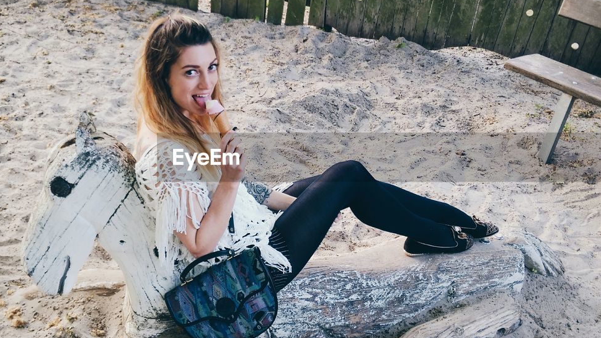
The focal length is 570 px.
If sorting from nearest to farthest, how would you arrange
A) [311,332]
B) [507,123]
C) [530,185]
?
1. [311,332]
2. [530,185]
3. [507,123]

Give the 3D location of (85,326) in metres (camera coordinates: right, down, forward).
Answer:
(-0.96, 0.70, 2.54)

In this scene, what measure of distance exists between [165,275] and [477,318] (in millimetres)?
1392

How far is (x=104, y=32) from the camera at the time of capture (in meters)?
5.49

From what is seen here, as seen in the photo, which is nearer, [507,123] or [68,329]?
[68,329]

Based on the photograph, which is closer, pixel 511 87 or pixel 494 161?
pixel 494 161

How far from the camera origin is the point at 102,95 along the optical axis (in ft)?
14.7

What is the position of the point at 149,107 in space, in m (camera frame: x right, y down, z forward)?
(-0.54, -0.22, 2.04)

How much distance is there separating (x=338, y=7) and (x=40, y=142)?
128 inches

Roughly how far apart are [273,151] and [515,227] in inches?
64.5

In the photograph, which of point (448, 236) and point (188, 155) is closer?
point (188, 155)

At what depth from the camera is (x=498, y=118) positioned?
464 cm

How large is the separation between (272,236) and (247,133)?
2043mm

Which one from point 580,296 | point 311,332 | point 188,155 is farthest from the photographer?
point 580,296

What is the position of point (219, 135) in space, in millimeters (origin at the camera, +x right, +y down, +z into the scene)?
(-319, -133, 2256)

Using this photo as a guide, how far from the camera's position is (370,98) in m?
4.83

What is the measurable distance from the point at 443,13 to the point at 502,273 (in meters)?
3.47

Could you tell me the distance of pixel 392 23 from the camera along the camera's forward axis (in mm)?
5734

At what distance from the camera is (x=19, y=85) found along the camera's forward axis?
175 inches

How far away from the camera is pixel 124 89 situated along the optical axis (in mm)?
4613

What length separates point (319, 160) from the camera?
3987mm

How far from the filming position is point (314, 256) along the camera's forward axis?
2951 mm

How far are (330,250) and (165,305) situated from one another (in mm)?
1294
